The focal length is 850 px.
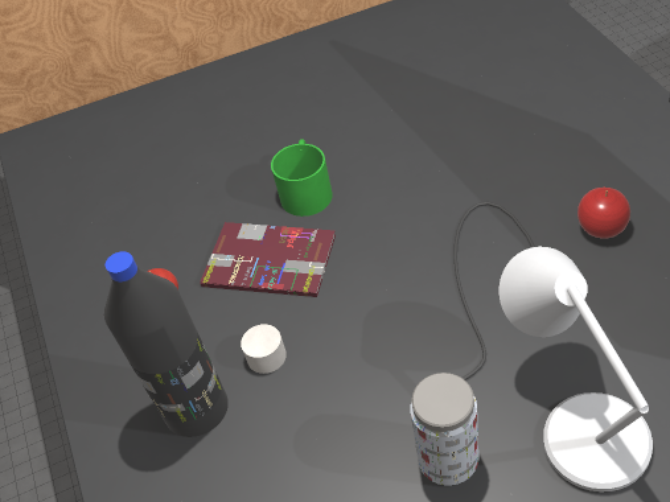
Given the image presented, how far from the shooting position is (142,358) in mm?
1014

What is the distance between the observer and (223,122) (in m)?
1.580

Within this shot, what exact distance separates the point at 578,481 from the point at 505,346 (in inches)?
8.86

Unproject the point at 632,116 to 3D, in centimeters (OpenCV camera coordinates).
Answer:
(51.6, -23.4, 143.8)

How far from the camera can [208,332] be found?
126.4 centimetres

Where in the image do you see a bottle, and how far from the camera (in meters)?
(164, 348), 1.006 meters

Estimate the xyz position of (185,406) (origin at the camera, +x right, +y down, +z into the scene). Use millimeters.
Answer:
(-188, 197, 1096)

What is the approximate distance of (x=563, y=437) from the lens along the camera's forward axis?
1045mm

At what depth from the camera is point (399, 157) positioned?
1452mm

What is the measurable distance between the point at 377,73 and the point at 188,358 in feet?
2.562

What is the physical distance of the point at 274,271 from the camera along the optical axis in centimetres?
130.9

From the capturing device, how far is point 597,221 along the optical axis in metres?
1.225

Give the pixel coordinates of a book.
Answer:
(268, 259)

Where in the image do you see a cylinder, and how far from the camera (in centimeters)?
[263, 349], 117.9 centimeters

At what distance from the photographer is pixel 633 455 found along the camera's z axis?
3.331ft
